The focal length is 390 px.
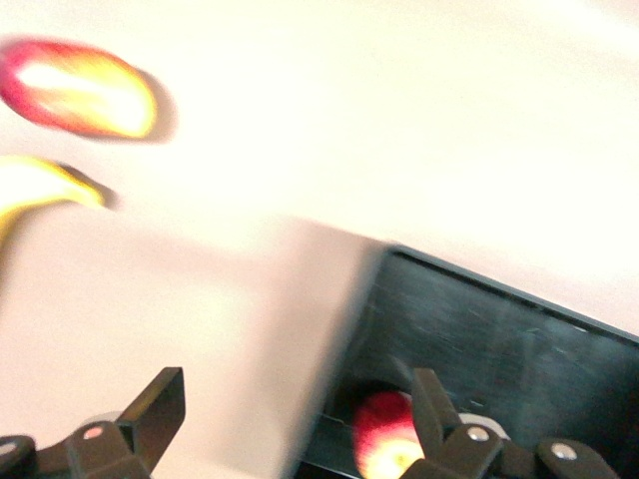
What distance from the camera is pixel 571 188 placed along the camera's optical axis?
1.075ft

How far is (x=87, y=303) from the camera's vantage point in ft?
1.145

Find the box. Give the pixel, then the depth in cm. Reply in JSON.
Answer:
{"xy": [519, 339], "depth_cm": 34.4}

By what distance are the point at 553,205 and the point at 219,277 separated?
11.71 inches

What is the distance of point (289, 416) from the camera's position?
0.361 meters

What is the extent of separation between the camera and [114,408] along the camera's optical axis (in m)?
0.363

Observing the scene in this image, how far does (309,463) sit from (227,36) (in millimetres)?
388

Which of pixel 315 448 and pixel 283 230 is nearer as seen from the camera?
pixel 283 230

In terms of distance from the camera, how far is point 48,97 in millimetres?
275

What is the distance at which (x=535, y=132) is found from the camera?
0.322m

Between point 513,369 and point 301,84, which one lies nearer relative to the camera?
point 301,84

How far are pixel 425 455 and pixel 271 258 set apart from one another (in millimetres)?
238

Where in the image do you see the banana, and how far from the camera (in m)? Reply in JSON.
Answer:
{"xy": [35, 188], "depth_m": 0.316}

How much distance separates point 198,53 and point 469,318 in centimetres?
32.4

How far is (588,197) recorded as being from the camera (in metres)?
0.328

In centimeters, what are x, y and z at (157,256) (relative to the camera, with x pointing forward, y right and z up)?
(34.2, -14.7, -1.2)

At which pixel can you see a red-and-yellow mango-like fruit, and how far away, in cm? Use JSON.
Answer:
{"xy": [78, 87], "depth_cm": 27.6}

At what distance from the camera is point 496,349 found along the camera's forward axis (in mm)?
345

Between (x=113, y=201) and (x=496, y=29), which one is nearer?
(x=496, y=29)

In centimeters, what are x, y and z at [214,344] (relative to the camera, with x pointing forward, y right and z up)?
(35.2, -9.9, -9.2)

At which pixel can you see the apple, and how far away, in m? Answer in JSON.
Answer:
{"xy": [384, 436], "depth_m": 0.291}
